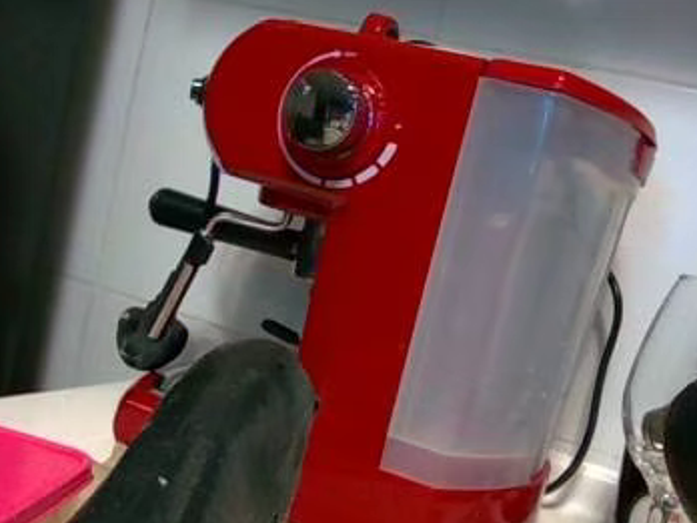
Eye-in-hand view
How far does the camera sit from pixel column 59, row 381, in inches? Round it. 32 inches
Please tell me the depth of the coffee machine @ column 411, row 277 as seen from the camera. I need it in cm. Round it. 44 centimeters
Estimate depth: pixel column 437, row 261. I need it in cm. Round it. 43 centimeters
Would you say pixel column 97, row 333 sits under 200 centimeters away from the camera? yes
